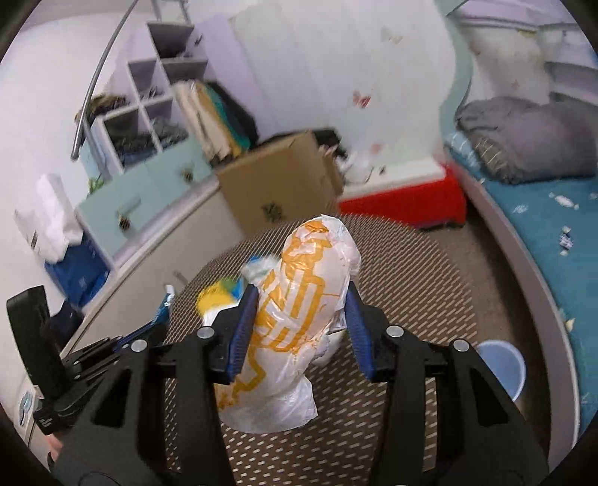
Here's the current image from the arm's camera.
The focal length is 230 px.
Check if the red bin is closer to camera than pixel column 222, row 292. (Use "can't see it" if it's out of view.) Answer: no
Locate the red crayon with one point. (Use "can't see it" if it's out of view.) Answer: can't see it
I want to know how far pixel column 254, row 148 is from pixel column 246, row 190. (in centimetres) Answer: about 42.5 cm
